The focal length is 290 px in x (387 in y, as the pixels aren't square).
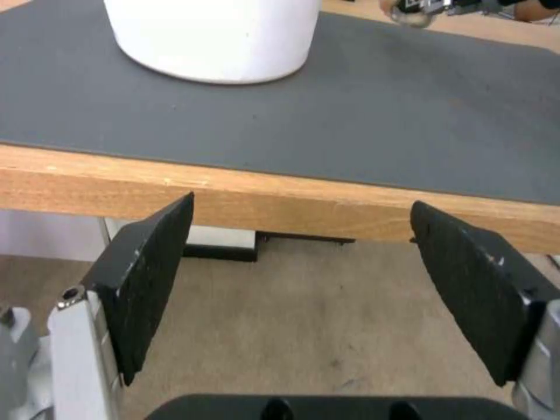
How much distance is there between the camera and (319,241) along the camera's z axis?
1.25 metres

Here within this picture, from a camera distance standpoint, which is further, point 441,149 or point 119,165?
point 441,149

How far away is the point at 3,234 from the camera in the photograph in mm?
1050

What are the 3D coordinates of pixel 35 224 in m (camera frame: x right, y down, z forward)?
(-0.903, 0.034, 1.034)

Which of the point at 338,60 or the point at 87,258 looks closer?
the point at 338,60

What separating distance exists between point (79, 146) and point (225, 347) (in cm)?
82.8

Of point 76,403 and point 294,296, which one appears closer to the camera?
point 76,403

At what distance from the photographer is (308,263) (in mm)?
1165

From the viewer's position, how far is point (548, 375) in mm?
69

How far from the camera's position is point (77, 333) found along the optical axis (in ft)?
0.22

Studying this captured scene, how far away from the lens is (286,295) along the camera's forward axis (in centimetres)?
105.8

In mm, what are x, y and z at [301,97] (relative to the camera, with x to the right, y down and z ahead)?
(18, -71, 234)

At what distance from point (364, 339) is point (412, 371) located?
163mm

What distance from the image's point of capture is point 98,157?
0.506 feet

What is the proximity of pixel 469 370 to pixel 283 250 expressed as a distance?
28.93 inches

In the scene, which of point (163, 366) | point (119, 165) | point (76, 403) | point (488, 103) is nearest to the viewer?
point (76, 403)

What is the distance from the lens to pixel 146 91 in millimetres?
205

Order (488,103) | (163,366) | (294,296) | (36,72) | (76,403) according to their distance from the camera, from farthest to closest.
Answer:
(294,296) → (163,366) → (488,103) → (36,72) → (76,403)

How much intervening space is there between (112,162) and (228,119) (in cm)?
7.5

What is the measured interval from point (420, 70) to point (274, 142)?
0.758ft

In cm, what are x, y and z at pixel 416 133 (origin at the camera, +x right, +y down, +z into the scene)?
(10.7, -4.6, 21.9)

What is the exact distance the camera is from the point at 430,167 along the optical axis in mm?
191

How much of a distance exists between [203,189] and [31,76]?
0.511 feet
